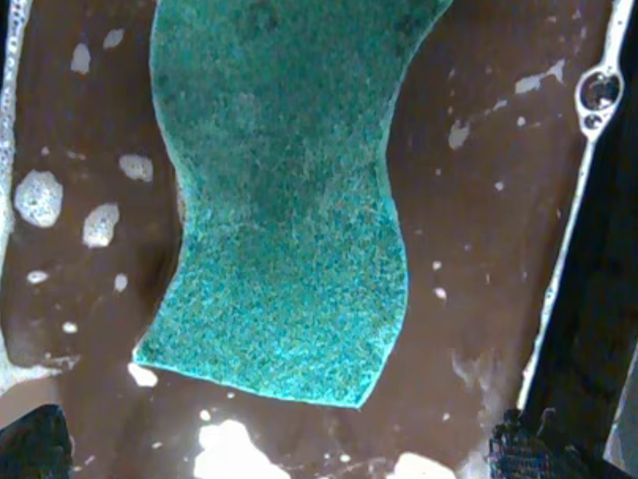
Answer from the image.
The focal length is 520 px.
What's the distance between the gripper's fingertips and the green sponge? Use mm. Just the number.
106
